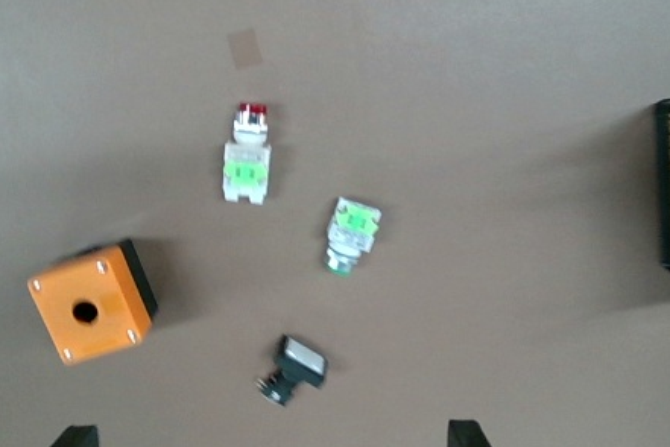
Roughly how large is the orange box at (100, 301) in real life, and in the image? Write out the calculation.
Physical size ~ 8.9 cm
Edge pixels: (46, 324), (147, 283)
Apparent size = sqrt((147 - 46)**2 + (324 - 283)**2) = 109 px
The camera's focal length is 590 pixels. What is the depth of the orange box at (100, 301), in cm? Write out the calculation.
Depth = focal length * physical size / apparent size = 590 * 8.9 / 109 = 48.2 cm
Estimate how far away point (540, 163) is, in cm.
52.1
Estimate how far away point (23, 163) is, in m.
0.512
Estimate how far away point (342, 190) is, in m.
0.524
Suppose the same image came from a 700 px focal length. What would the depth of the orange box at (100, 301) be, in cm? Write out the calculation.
Depth = focal length * physical size / apparent size = 700 * 8.9 / 109 = 57.2 cm
